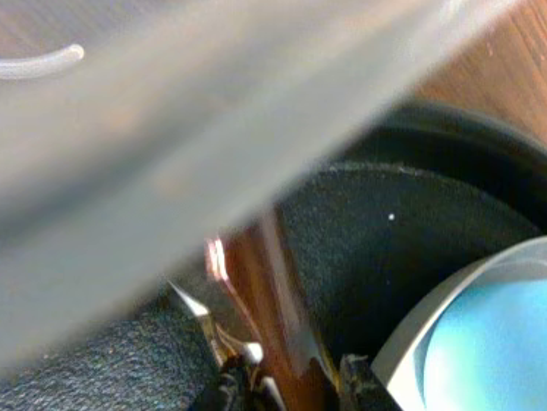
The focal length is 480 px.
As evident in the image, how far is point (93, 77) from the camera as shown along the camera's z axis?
0.348ft

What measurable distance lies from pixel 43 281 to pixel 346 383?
0.063m

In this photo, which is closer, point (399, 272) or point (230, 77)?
point (230, 77)

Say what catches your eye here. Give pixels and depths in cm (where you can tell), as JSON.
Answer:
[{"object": "tub wall", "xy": [122, 119], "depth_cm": 10.6}, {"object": "small gold-brown wrapper", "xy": [286, 355]}]

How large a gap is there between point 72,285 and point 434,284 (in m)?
0.113

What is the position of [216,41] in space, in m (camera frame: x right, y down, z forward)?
(-0.014, -0.042, 0.122)

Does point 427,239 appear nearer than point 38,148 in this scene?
No

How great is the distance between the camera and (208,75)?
4.66 inches

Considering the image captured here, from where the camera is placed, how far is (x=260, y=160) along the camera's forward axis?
123 millimetres

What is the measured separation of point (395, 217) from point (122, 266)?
0.086m

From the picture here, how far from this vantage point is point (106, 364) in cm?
11.1

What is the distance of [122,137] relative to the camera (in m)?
0.105

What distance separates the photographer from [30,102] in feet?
0.328

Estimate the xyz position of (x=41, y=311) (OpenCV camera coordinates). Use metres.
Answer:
(-0.047, 0.022, 0.098)

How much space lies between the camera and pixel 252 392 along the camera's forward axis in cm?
8.6

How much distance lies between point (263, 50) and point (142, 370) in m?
0.087

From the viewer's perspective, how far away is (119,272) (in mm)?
104

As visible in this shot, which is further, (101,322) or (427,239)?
(427,239)
